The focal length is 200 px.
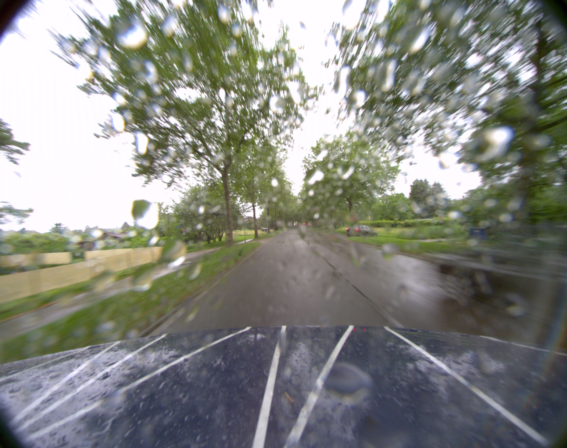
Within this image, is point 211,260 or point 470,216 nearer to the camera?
point 211,260

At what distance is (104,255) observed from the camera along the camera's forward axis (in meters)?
18.1

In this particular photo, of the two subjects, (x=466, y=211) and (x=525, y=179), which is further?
(x=466, y=211)

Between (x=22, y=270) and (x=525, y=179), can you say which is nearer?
(x=525, y=179)

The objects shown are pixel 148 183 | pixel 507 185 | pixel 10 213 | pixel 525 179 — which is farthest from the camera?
pixel 507 185

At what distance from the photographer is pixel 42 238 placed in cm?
3059

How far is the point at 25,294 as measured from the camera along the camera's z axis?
26.8ft

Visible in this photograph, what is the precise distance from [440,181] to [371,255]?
72.3 meters

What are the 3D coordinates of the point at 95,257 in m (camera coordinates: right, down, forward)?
(-17.16, 2.79, 18.05)

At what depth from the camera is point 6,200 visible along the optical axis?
1805cm

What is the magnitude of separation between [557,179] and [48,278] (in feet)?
118

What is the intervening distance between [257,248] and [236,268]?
20.8 feet

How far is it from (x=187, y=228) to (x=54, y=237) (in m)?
23.6

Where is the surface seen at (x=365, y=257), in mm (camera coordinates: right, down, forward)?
(3855, 1504, 9520)

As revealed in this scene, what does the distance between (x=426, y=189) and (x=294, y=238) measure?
68.9m

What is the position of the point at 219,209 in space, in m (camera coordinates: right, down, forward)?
(-9.94, -2.53, 30.19)

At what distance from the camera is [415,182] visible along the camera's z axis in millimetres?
73097

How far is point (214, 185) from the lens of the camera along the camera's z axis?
16459 millimetres

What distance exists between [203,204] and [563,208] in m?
38.6

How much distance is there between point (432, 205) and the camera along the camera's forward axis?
63.5 metres

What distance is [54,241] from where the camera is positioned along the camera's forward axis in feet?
102

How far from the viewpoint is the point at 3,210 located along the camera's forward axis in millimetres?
17584

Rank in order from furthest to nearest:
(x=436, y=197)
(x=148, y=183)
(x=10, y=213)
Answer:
(x=436, y=197) > (x=10, y=213) > (x=148, y=183)
